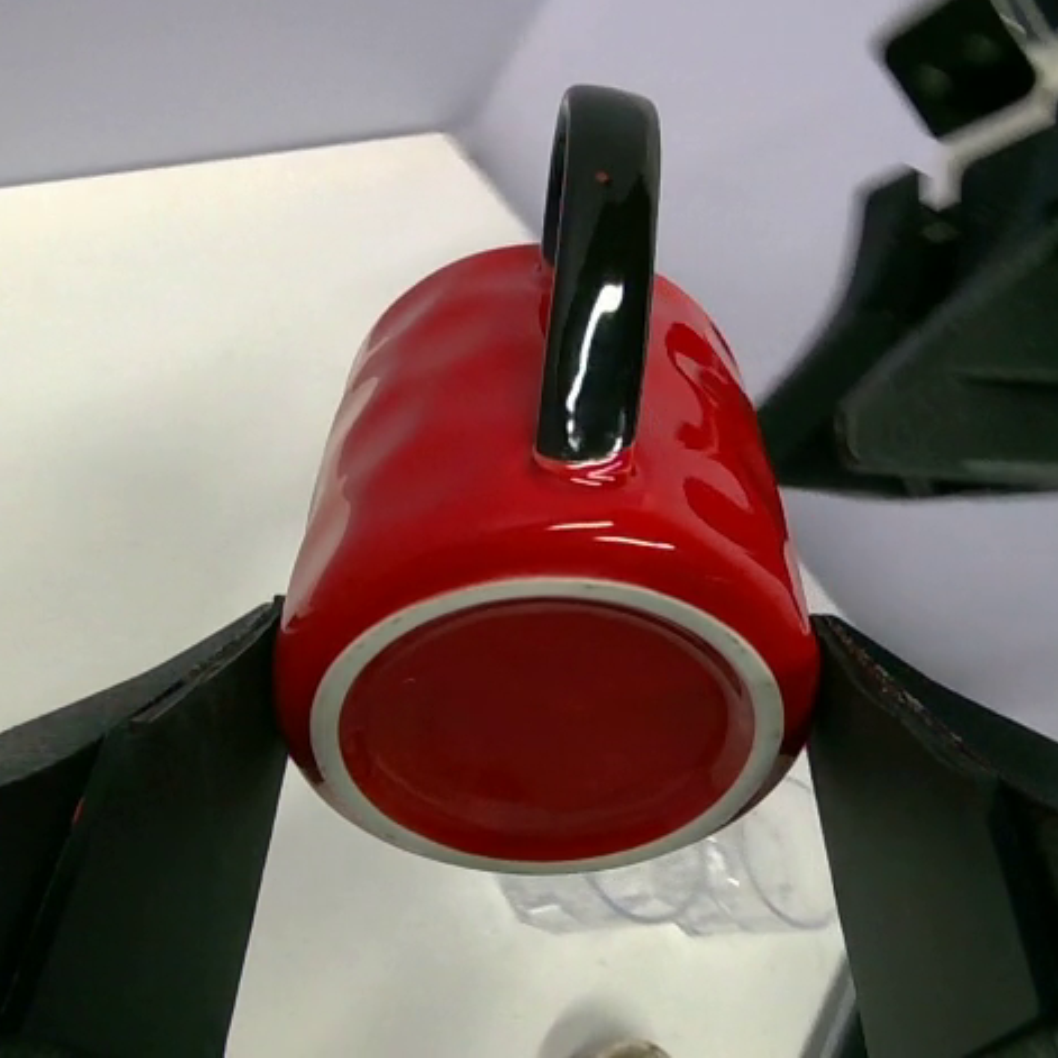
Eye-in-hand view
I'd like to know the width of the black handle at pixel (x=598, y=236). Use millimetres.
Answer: 13 mm.
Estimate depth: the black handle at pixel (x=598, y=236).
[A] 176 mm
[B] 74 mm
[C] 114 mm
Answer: C
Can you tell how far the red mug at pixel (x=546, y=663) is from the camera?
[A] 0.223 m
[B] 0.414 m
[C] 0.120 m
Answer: C
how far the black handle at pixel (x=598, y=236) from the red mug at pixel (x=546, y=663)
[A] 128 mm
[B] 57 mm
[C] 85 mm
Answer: B
